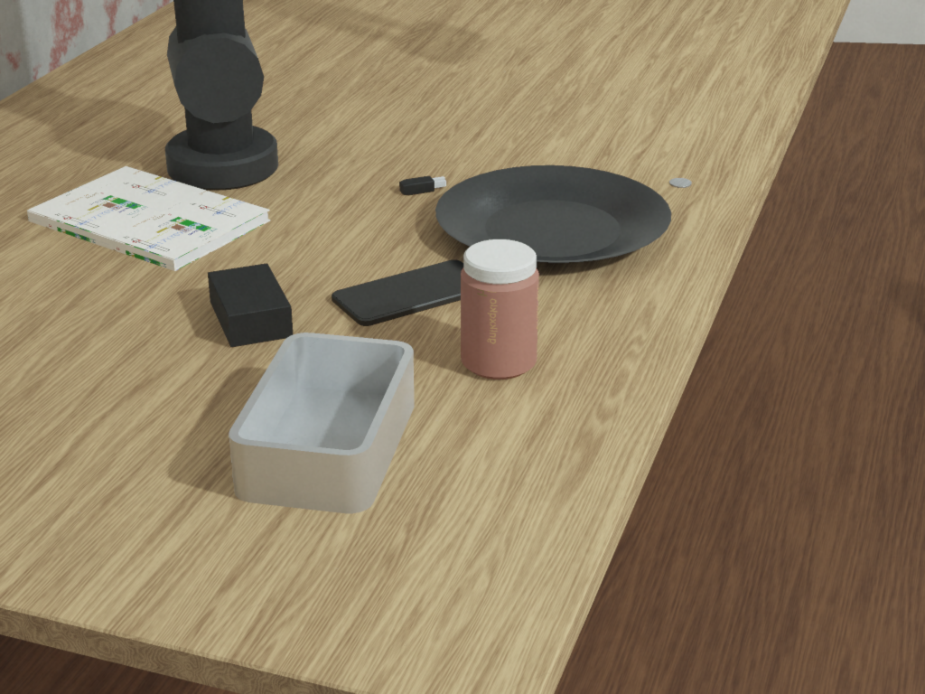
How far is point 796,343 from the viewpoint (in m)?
2.946

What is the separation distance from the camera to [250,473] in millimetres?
1212

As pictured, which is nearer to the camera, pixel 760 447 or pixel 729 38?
pixel 729 38

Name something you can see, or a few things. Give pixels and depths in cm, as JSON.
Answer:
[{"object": "phone", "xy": [401, 294], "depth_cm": 152.3}, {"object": "book", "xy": [149, 217], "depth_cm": 167.2}]

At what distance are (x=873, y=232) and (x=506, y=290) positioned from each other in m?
2.224

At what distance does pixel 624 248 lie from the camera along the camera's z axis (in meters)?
1.594

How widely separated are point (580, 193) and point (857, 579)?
35.61 inches

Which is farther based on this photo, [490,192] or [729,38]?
[729,38]

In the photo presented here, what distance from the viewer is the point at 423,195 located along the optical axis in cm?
175.4

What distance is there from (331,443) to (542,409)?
190 millimetres

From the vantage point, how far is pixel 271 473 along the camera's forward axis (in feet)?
3.961

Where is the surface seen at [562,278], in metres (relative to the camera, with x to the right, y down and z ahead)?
(0.102, -0.070, 1.570)

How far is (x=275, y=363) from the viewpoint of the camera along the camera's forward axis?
1.309 m

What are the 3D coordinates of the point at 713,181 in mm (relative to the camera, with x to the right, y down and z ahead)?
(292, -193, 1789)

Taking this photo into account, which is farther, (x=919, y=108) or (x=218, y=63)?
(x=919, y=108)

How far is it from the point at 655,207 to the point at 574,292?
192 mm

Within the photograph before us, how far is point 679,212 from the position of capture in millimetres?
1712

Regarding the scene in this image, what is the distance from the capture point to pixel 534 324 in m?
1.381
